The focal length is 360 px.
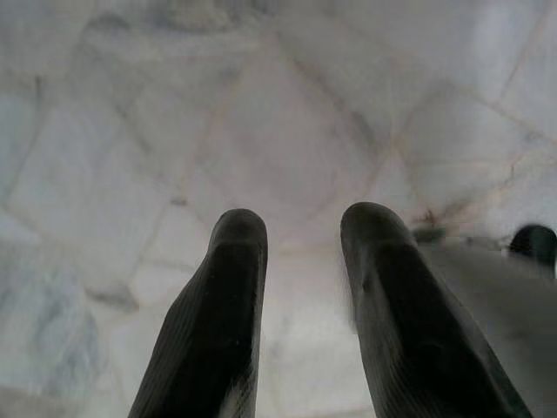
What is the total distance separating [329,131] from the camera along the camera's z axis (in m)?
0.624

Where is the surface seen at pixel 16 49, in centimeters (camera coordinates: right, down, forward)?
(-56.0, -33.7, 75.3)

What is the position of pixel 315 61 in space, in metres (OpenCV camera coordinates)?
(0.061, -0.258, 0.622)

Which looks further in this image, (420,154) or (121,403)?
(121,403)

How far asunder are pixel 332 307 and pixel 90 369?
0.505 meters

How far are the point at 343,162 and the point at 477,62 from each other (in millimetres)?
277

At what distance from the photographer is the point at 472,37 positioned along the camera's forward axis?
592 mm

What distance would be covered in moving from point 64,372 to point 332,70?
791 millimetres

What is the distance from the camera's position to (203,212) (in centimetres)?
66.2

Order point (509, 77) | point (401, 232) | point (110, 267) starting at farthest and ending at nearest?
1. point (110, 267)
2. point (509, 77)
3. point (401, 232)

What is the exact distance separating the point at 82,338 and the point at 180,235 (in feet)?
0.988

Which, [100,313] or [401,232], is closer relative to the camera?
[401,232]

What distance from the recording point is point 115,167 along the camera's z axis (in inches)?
26.99

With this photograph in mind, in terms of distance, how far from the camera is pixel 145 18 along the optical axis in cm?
66.3

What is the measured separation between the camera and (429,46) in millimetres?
599

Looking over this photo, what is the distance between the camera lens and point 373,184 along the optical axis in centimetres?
61.8

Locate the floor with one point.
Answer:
[131,130]

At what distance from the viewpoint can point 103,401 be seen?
0.718 m
